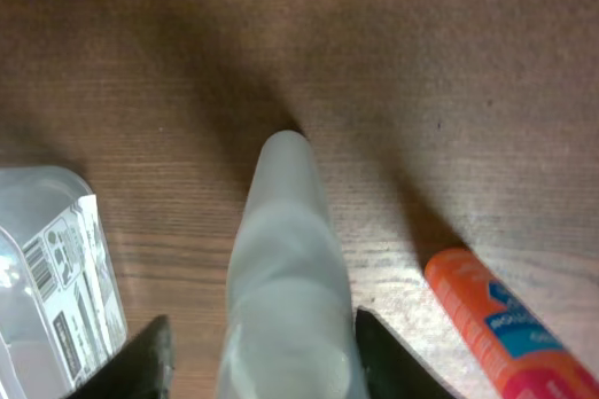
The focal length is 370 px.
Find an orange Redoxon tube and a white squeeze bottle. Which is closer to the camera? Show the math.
Orange Redoxon tube: pixel (539, 377), depth: about 11.8 cm
White squeeze bottle: pixel (289, 367), depth: about 7.2 cm
Depths: 7.2 < 11.8
Answer: white squeeze bottle
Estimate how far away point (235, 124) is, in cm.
17.0
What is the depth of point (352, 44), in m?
0.155
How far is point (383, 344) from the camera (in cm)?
7.4
